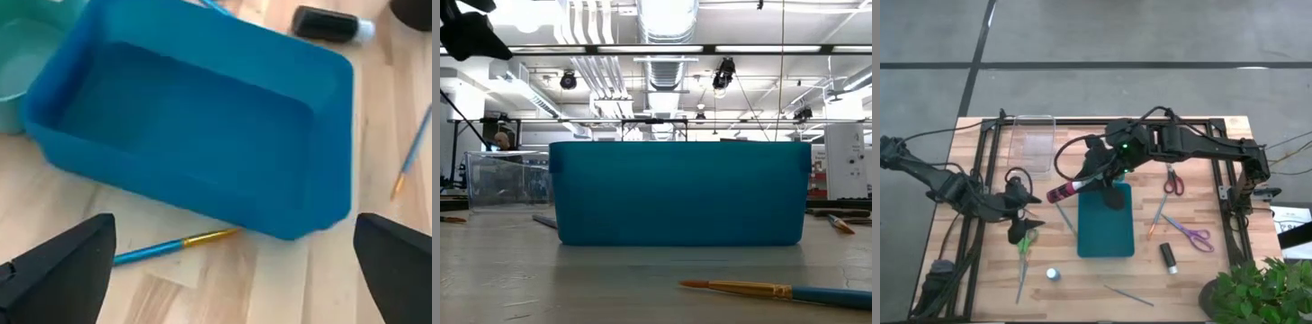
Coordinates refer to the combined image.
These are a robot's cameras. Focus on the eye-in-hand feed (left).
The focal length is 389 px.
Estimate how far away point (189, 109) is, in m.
0.388
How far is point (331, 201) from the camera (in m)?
0.316
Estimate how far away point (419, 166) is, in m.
0.415
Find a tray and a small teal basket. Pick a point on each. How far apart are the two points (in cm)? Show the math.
Tray: pixel (199, 121), depth ≈ 38.4 cm
Small teal basket: pixel (21, 61), depth ≈ 37.1 cm
Difference across the image ≈ 18.1 cm
Depth difference = 38.4 - 37.1 = 1.3 cm
Distance = sqrt(difference across the image^2 + depth difference^2) = sqrt(18.1^2 + 1.3^2) = 18.1 cm
